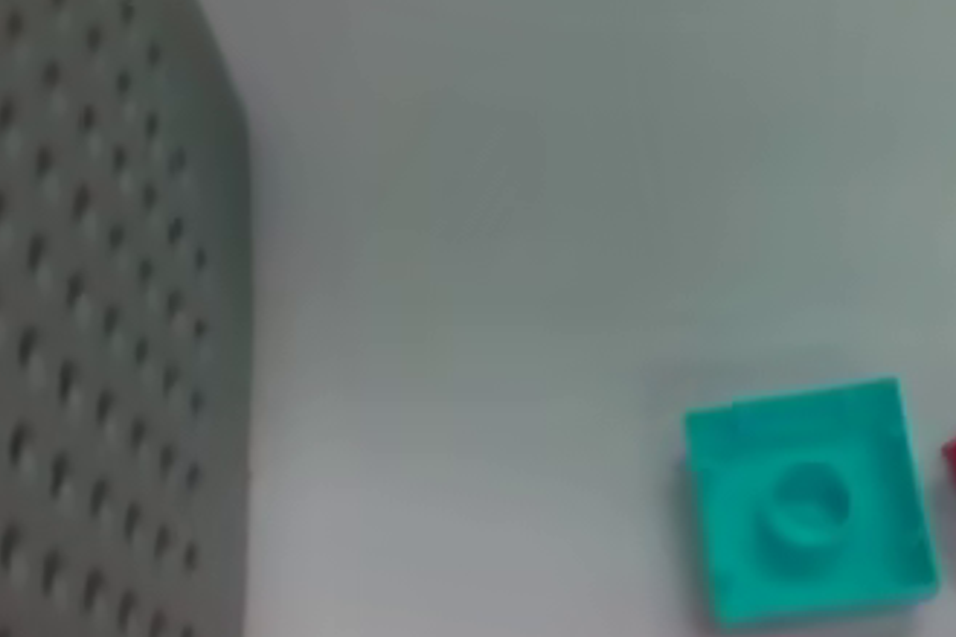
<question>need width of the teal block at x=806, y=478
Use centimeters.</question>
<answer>The width across the teal block at x=806, y=478 works out to 3.1 centimeters.</answer>
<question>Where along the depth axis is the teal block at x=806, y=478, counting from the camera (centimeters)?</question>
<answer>The range from the camera to the teal block at x=806, y=478 is 25.3 centimeters.</answer>
